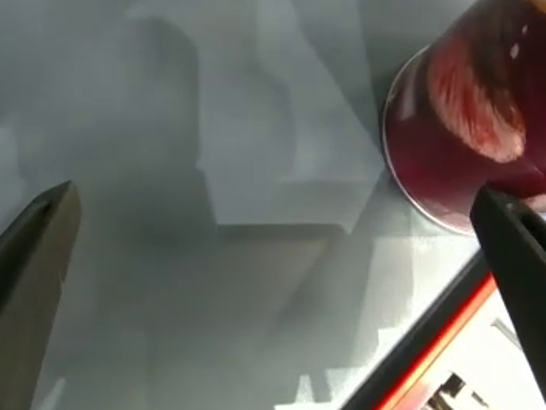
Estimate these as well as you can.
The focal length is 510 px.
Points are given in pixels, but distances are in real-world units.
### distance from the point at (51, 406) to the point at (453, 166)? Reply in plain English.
Roughly 13.8 centimetres.

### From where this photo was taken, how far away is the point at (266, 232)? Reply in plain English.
Approximately 16.6 centimetres.

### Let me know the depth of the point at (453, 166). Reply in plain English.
I'd estimate 14.0 centimetres.

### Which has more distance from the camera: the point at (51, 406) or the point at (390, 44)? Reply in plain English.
The point at (390, 44) lies farther out.

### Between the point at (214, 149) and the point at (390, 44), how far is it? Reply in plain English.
Best guess: 7.1 centimetres.

